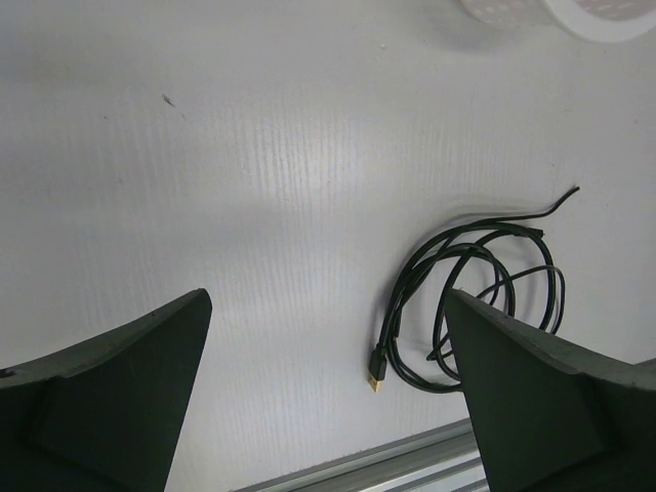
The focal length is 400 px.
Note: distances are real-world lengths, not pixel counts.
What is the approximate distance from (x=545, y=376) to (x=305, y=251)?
19.5 centimetres

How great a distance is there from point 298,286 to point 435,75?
0.167 meters

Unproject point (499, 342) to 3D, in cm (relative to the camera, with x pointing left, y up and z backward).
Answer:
(-4.3, -2.3, -10.2)

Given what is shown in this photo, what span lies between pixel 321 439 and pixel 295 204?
0.185 m

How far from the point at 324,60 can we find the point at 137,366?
0.204 meters

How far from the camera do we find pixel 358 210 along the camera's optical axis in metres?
0.271

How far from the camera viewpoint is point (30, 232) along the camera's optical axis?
206 millimetres

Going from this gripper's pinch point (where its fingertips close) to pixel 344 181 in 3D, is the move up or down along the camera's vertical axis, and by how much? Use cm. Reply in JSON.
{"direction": "up", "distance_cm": 6.3}

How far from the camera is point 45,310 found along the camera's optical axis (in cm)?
21.8

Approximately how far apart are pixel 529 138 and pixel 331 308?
200 mm

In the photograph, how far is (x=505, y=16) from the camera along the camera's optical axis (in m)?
0.232

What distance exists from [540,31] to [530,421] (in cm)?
30.0

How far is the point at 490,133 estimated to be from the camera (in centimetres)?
29.3

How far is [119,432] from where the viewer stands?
0.288 ft

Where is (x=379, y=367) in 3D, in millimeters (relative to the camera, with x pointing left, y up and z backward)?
(-36, -84, -296)

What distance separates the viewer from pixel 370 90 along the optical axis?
252mm

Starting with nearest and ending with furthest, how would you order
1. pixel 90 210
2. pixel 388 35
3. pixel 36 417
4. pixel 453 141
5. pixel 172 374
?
1. pixel 36 417
2. pixel 172 374
3. pixel 90 210
4. pixel 388 35
5. pixel 453 141

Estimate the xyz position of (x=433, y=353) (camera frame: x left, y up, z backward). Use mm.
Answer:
(-80, -78, -312)

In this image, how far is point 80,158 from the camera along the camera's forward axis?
0.675ft

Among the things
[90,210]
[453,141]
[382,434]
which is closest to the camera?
[90,210]

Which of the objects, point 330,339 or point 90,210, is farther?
point 330,339

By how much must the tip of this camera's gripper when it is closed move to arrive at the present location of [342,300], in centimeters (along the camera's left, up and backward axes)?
(-1.0, -1.7, -13.5)

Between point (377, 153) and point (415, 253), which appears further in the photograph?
point (415, 253)

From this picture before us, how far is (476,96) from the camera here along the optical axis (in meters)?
0.281

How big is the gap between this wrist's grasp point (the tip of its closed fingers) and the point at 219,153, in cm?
12.5

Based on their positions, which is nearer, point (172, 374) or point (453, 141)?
point (172, 374)

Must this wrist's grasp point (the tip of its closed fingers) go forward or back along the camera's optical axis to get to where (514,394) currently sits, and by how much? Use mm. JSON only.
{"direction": "back", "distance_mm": 54}
